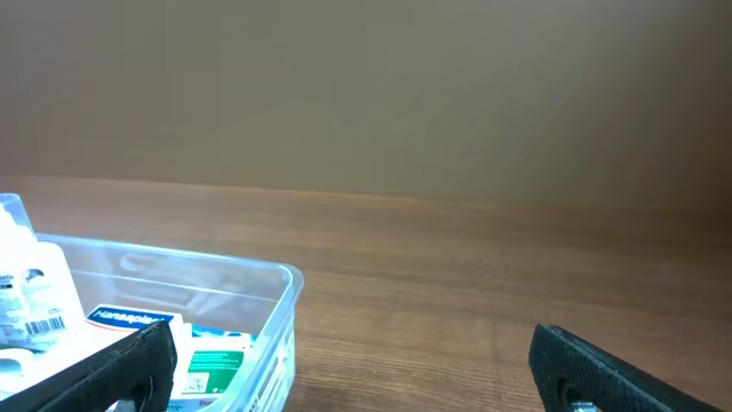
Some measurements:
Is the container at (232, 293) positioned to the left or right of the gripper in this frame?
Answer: Left.
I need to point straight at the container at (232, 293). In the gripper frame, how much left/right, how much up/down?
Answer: 10.7 centimetres left / 12.1 centimetres down.
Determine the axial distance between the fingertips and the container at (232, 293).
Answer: 17.3 centimetres.
